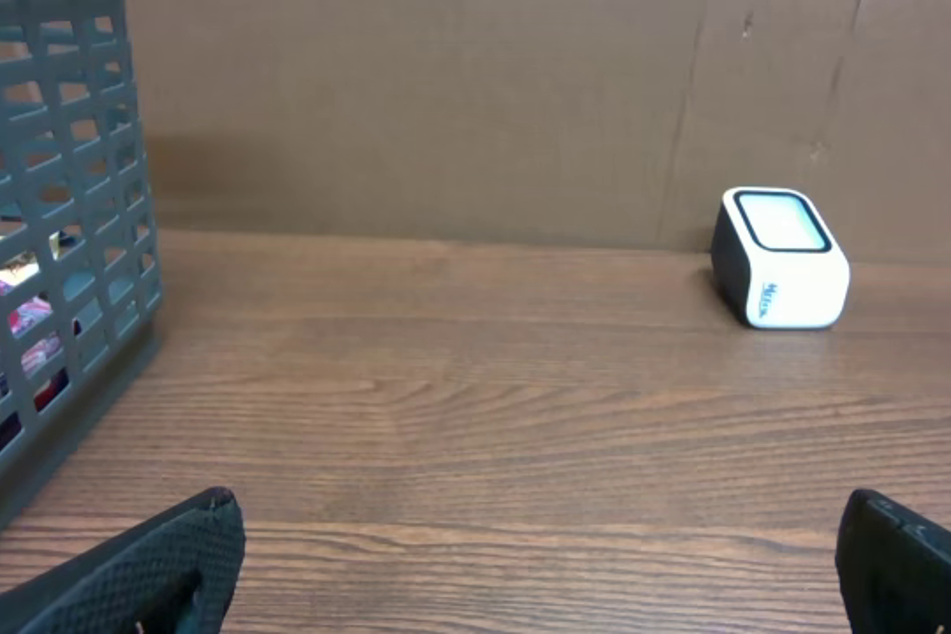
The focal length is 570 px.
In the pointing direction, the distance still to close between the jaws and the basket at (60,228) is 0.204 meters.
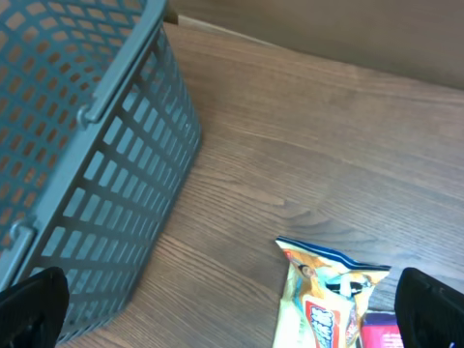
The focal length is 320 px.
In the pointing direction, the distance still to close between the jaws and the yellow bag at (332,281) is 0.193 meters.
